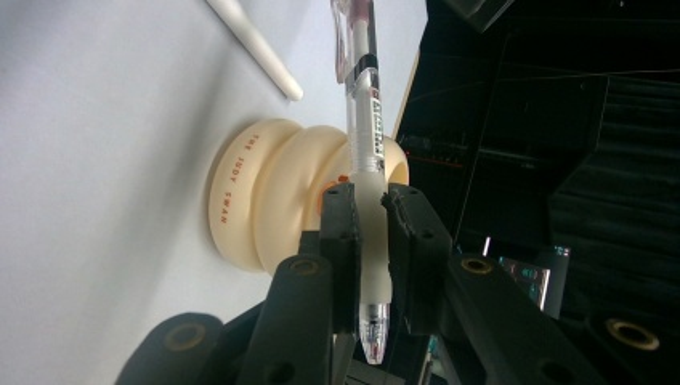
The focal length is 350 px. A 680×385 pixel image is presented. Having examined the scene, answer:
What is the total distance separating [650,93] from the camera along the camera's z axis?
2834 millimetres

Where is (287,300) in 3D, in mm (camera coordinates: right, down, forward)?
(-9, 19, 61)

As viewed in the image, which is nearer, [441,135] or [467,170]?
[467,170]

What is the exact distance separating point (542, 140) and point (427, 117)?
0.748 metres

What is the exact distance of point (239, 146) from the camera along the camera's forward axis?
195 millimetres

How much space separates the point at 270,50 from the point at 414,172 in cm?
191.1

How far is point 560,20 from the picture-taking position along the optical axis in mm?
2034

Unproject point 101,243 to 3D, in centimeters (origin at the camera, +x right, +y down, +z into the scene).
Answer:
(-10.2, 2.2, 15.0)

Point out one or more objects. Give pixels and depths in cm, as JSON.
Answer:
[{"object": "pen", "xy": [364, 135], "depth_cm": 9.5}]

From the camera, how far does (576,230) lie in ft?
9.812

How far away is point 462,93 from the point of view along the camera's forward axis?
7.203 ft

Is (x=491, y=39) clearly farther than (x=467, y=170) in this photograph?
Yes

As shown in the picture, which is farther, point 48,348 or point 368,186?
point 48,348

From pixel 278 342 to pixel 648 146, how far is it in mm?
3785

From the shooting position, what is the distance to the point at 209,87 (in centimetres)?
18.6

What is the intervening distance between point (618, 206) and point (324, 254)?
366.2 centimetres

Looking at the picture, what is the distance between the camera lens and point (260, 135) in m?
0.201

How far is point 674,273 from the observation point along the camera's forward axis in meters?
2.738
